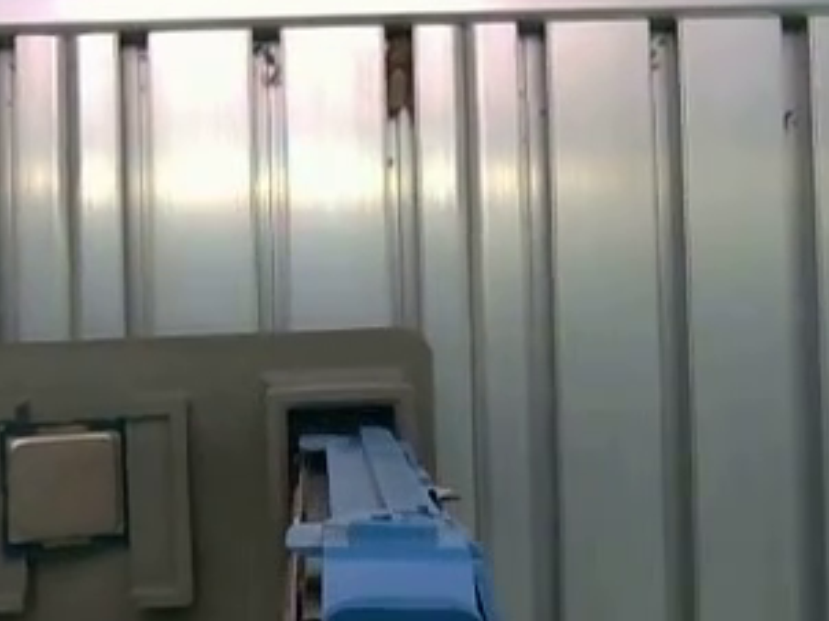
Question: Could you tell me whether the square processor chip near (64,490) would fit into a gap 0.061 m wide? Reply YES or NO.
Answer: YES

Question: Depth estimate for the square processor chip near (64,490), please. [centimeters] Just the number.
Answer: 30.8

